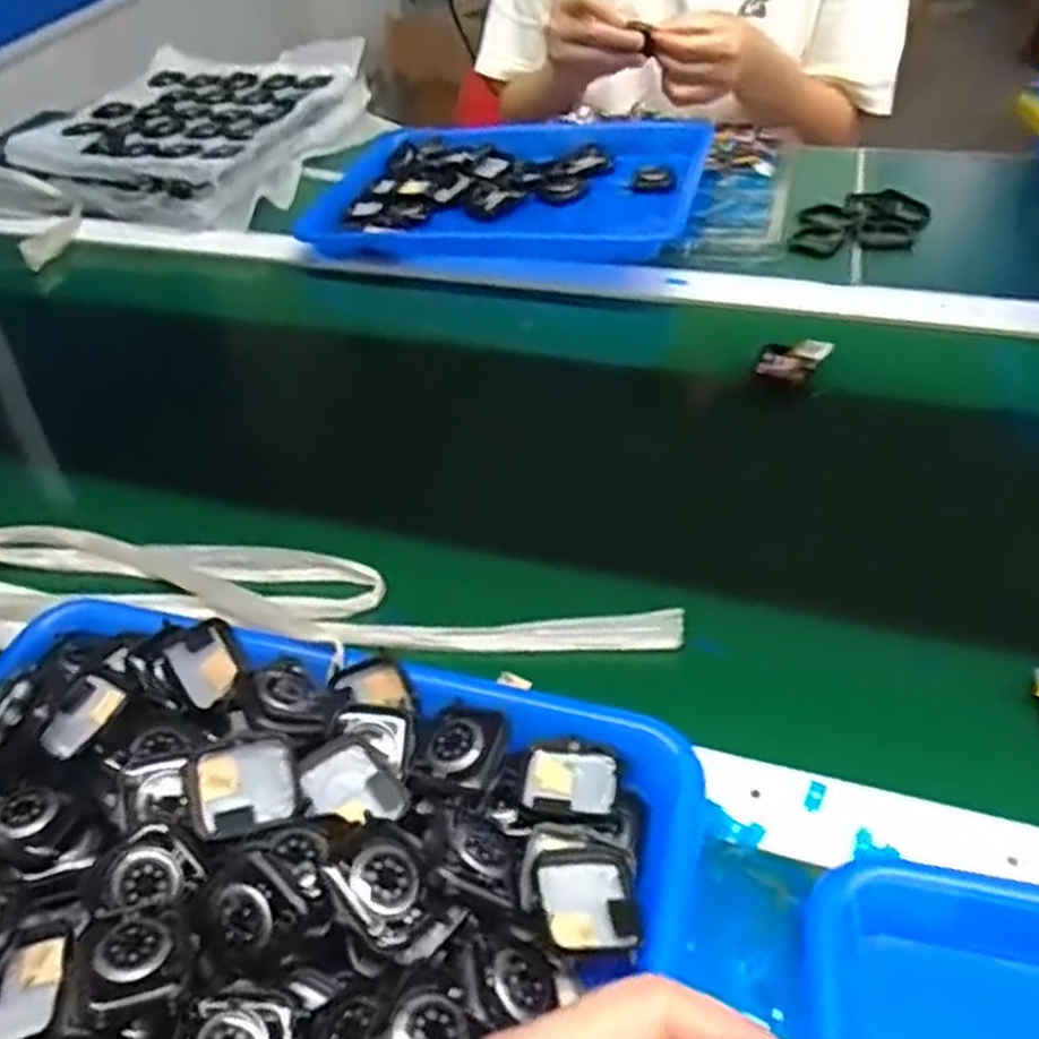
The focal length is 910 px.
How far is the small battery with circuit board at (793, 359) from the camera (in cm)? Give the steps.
Edge pixels: (753, 374), (835, 347)
True size ≈ 5.9 cm
Size in pixels = √((835 - 753)² + (374 - 347)²) = 86 px
Distance = focal length × true size / size in pixels = 910 × 5.9 / 86 = 62.4 cm
